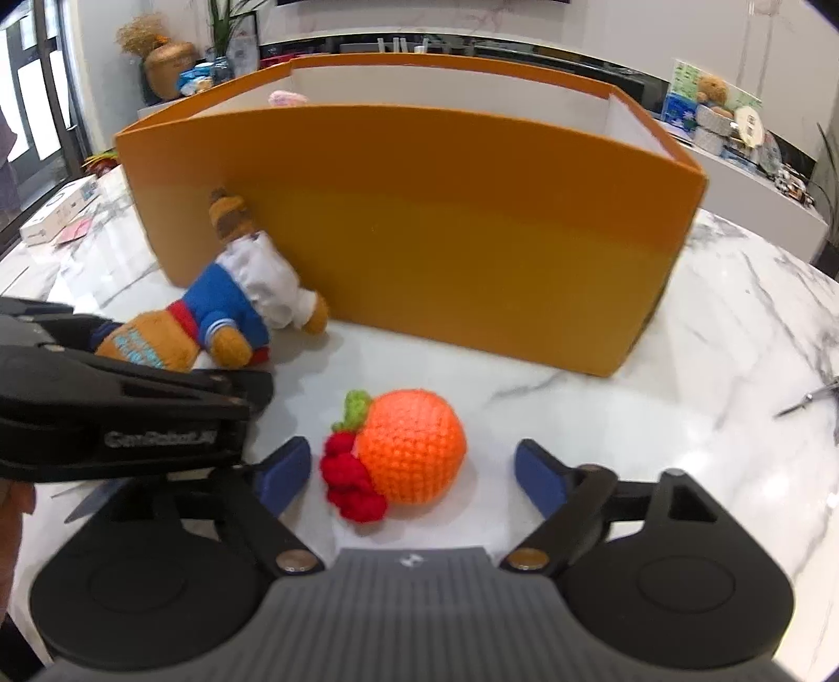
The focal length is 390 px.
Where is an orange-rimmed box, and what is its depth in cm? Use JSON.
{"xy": [496, 206], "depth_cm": 13.8}
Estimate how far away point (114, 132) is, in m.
1.45
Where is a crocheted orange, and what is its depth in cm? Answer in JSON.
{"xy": [409, 441], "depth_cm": 11.2}
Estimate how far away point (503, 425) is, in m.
0.17
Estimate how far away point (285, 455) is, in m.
0.11
